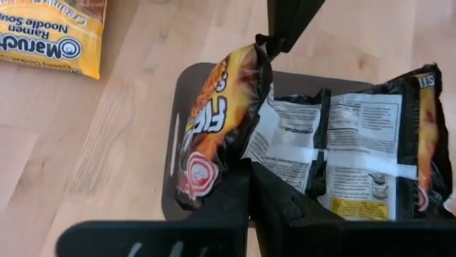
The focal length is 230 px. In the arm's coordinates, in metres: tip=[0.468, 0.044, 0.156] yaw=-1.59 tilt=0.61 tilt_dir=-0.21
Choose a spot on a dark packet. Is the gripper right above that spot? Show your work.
Dark packet: pixel (216, 128)
Spot straight below the gripper: (221, 181)
Gap right in the picture ≈ -0.016 m
Gap up in the picture ≈ 0.020 m
Picture right, in the arm's axes = (cos(yaw), sin(yaw)) = (cos(-1.59), sin(-1.59)) = (-0.019, -1.000)
Picture up, in the arm's axes = (-sin(yaw), cos(yaw)) = (1.000, -0.019)
Move = gap right × picture right + gap up × picture up = -0.016 × (-0.019, -1.000) + 0.020 × (1.000, -0.019) = (0.020, 0.016) m
Goal = tip + move = (0.468, 0.044) + (0.020, 0.016) = (0.488, 0.060) m
Length of the move = √(0.020² + 0.016²) = 0.026 m
Lined up (within 0.02 m)? 0.026 ≥ 0.02, so no
